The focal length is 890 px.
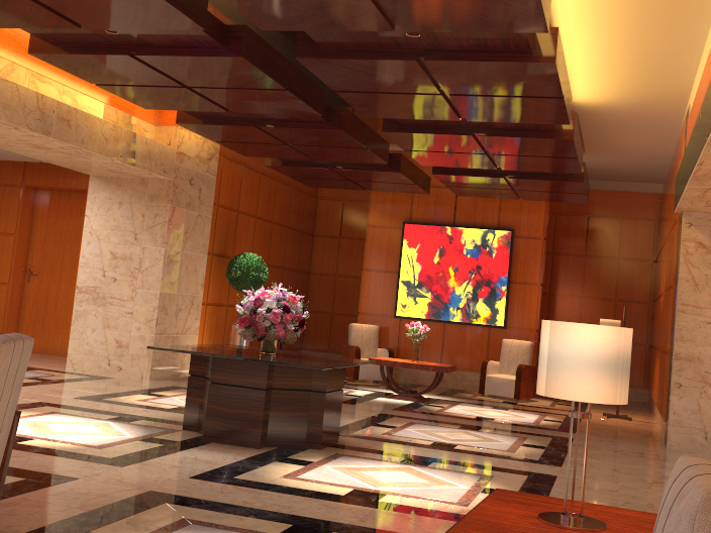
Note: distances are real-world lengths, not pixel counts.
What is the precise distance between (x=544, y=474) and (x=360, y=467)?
5.42 ft

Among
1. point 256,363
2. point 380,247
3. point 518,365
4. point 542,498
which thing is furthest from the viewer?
point 380,247

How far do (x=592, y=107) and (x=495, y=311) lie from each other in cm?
483

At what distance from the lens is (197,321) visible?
13388 millimetres

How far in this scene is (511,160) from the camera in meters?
11.2

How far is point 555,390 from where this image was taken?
10.7 feet

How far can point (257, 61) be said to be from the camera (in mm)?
7923

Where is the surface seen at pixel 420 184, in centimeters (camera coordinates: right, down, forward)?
(106, -134, 1452)

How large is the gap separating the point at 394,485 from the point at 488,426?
14.2 feet

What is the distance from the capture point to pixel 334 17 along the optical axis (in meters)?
6.31

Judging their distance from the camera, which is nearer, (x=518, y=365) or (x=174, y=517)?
(x=174, y=517)

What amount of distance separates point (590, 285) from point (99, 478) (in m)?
13.1

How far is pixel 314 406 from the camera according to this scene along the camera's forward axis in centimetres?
781

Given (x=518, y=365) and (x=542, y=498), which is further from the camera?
(x=518, y=365)

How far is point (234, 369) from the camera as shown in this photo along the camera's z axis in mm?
7613

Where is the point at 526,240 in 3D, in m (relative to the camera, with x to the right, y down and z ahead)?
(2.98, -0.45, 15.54)

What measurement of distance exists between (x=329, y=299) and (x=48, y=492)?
13527 mm

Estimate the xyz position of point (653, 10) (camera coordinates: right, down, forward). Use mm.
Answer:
(2705, -2319, 7983)

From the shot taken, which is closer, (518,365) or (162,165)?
(162,165)

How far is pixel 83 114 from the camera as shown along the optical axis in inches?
400

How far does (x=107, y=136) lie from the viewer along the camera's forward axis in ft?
35.0

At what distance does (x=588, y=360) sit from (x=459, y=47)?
437cm

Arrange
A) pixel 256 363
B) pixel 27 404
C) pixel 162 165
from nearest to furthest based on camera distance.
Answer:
pixel 256 363 → pixel 27 404 → pixel 162 165
